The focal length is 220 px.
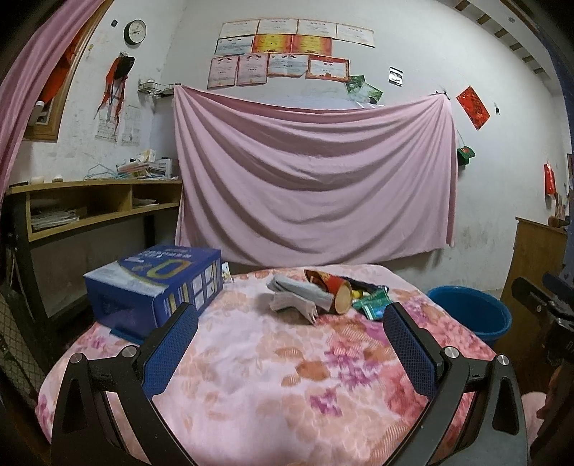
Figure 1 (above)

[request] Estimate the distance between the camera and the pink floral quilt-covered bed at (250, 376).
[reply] Approx. 7 in
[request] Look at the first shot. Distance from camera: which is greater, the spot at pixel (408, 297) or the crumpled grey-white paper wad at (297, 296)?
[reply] The spot at pixel (408, 297)
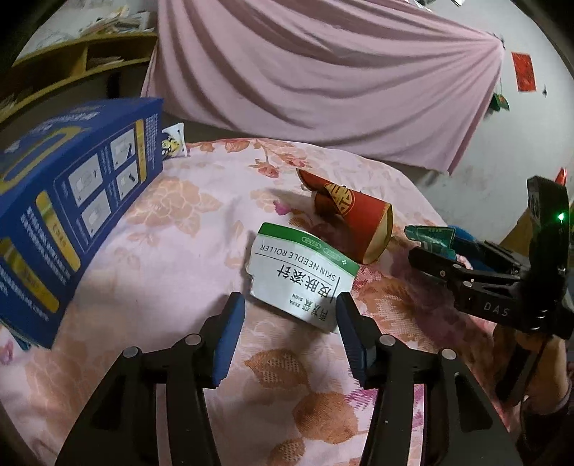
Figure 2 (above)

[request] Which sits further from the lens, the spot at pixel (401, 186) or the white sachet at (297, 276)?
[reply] The spot at pixel (401, 186)
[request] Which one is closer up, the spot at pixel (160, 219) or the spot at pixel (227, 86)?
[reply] The spot at pixel (160, 219)
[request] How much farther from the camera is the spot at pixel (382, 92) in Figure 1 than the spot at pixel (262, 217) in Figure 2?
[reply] 38 in
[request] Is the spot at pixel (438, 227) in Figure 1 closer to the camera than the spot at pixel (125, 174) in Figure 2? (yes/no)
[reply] No
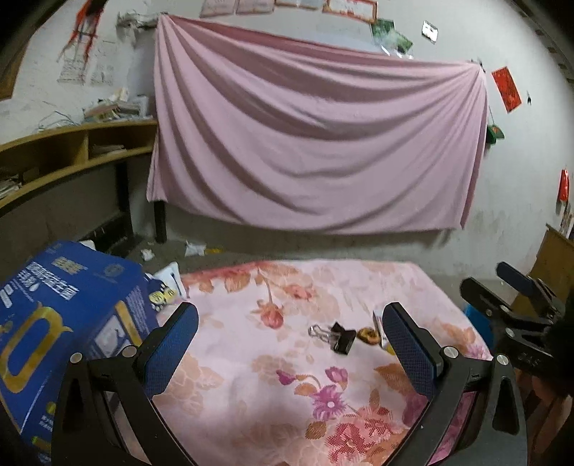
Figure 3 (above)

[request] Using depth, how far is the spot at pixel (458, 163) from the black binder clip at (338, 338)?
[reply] Approx. 50 in
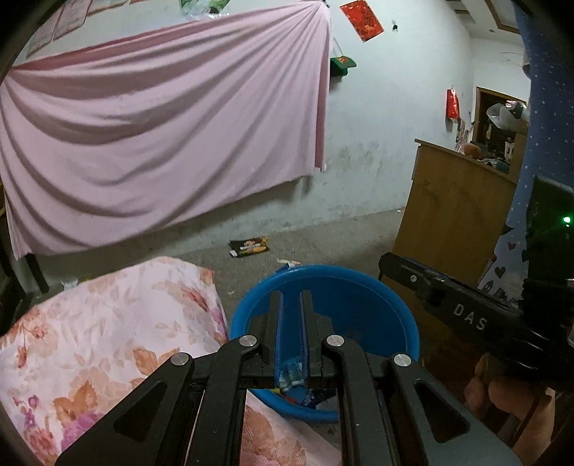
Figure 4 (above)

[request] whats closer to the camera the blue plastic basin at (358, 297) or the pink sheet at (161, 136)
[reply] The blue plastic basin
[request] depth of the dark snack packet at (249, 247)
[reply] Approx. 49 in
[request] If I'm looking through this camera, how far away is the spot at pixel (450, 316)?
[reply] Approx. 3 in
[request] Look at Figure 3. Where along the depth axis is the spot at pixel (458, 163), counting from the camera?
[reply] Approx. 36 in
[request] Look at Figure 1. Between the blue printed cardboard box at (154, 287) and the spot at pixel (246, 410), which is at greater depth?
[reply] The blue printed cardboard box at (154, 287)
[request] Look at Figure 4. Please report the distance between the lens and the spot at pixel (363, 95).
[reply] Approx. 46 in
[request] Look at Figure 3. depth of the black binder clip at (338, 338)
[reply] Approx. 8 in
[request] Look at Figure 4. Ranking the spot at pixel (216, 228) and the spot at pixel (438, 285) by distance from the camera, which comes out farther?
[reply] The spot at pixel (216, 228)
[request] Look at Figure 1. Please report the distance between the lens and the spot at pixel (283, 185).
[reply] Approx. 49 in
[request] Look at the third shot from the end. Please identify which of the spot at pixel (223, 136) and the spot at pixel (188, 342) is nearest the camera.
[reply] The spot at pixel (188, 342)
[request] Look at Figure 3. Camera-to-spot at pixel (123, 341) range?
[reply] Approx. 4 in
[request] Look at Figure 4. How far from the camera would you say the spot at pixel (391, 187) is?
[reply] Approx. 69 in
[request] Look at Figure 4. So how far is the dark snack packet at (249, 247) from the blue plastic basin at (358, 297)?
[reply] Approx. 37 in
